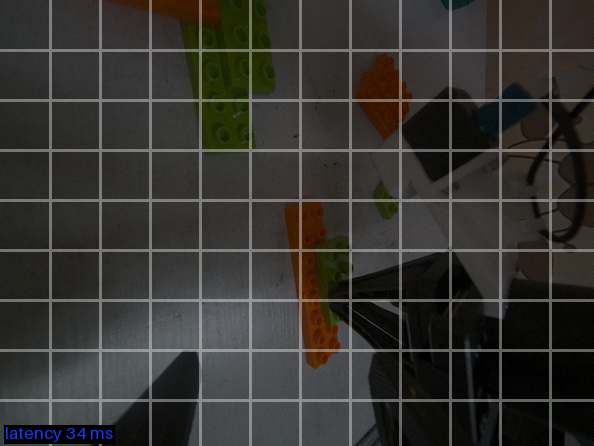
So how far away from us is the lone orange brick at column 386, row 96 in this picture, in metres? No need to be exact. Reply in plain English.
Relative to the camera, the lone orange brick at column 386, row 96 sits at a depth of 0.26 meters.
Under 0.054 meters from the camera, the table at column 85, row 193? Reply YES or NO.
NO
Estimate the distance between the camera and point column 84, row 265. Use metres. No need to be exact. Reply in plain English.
The camera is separated from point column 84, row 265 by 0.11 meters.
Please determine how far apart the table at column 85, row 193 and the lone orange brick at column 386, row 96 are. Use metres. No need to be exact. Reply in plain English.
The direct distance between the table at column 85, row 193 and the lone orange brick at column 386, row 96 works out to 0.26 meters.
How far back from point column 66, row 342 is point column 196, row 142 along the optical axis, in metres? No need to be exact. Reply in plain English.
Point column 196, row 142 is more remote from the camera than point column 66, row 342 by 0.04 meters.
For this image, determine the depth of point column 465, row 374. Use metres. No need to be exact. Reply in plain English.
Judging by eye, point column 465, row 374 is 0.12 meters from the camera.
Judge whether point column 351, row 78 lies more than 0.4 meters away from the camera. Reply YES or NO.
NO
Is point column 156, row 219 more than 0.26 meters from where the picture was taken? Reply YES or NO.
NO
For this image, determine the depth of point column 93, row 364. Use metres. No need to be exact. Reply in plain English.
Seen from the camera, point column 93, row 364 lies at a depth of 0.11 meters.
